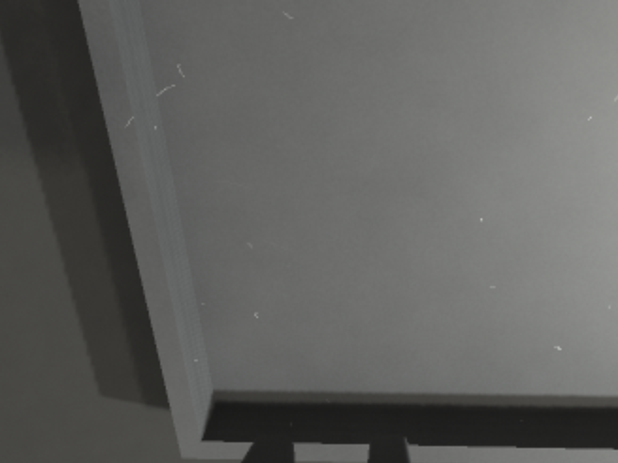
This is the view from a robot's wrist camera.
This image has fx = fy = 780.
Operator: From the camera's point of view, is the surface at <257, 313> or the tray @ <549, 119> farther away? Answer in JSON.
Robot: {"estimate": "surface at <257, 313>"}
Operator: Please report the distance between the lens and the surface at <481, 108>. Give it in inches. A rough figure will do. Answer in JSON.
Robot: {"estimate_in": 7}
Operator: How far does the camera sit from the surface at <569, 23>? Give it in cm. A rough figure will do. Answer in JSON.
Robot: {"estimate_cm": 16}
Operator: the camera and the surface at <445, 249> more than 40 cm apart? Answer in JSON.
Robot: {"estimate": false}
